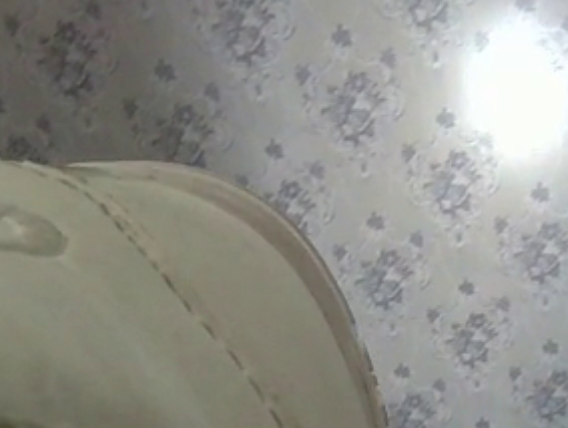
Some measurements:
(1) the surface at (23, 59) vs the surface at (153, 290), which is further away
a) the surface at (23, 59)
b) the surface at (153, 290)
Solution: a
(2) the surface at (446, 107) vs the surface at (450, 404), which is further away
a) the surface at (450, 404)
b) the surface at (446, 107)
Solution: a
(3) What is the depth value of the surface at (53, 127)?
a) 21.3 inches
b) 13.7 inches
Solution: a
